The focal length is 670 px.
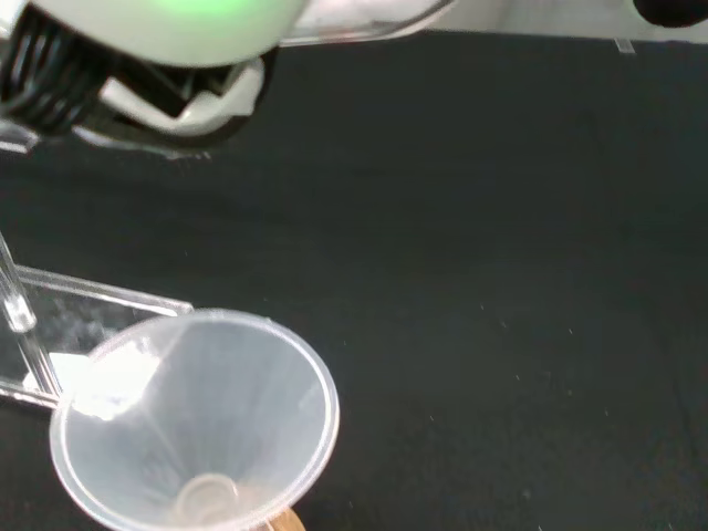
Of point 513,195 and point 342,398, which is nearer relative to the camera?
point 342,398

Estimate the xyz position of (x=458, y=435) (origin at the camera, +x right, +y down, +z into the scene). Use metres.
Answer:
(0.059, 0.099, 0.395)

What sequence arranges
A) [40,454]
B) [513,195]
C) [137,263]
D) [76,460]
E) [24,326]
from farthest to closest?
[513,195]
[137,263]
[24,326]
[40,454]
[76,460]

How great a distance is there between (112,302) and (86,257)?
0.06m

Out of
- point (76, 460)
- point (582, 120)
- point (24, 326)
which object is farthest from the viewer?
point (582, 120)

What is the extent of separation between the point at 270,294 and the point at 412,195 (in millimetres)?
166

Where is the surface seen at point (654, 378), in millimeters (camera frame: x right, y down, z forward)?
(188, 71, 431)

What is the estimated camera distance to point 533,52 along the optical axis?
798 millimetres

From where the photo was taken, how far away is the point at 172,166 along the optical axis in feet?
1.98

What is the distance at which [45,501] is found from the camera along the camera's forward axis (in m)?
0.36

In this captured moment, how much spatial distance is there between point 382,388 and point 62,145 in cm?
39.9

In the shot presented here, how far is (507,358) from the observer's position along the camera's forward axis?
1.444 ft

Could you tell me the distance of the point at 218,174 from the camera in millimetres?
596

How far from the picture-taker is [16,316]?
17.25 inches

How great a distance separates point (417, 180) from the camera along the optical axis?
59.4 cm

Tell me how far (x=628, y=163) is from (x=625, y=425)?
301 millimetres

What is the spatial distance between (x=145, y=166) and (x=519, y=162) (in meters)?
0.34

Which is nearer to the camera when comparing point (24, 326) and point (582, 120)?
point (24, 326)

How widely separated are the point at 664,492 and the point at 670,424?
0.05 metres

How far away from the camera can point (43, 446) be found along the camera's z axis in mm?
385

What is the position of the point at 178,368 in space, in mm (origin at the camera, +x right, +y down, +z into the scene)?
(-69, 39, 261)

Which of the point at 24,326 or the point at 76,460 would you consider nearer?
the point at 76,460

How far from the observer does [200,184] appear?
0.58 meters
